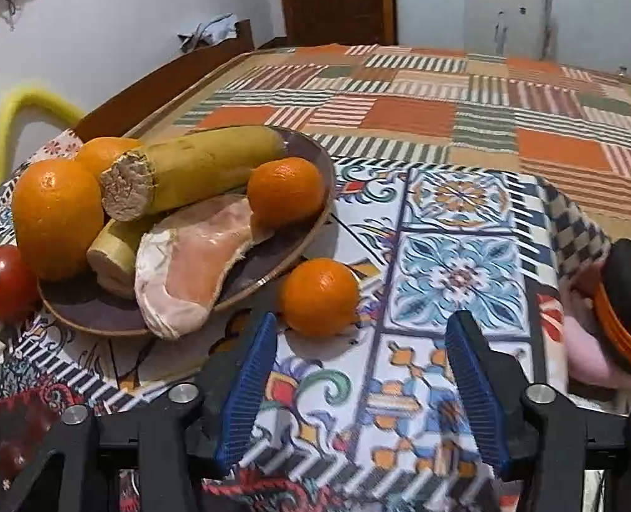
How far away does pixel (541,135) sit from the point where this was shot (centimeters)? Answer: 61.5 centimeters
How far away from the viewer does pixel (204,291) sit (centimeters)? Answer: 14.8 centimeters
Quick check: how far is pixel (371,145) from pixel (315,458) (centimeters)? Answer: 59.3 centimeters
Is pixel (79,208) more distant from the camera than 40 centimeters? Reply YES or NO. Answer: NO
